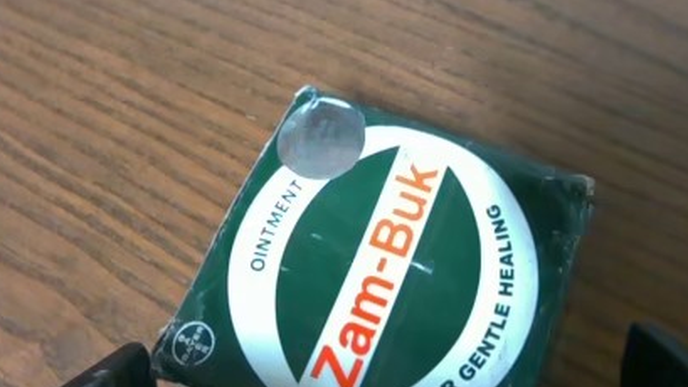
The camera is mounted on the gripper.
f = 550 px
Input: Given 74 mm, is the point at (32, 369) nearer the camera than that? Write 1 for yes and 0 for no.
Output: 0
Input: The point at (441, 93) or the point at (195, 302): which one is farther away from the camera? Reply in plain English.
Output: The point at (441, 93).
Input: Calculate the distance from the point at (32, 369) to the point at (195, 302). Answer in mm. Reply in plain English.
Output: approx 51 mm
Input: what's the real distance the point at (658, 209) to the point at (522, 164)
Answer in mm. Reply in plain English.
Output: Looks like 44 mm.
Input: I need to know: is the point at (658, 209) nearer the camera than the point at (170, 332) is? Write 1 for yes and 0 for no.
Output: 0
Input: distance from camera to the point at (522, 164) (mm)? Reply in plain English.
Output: 100 mm.
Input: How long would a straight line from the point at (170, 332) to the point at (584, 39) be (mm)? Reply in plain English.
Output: 122 mm or so.
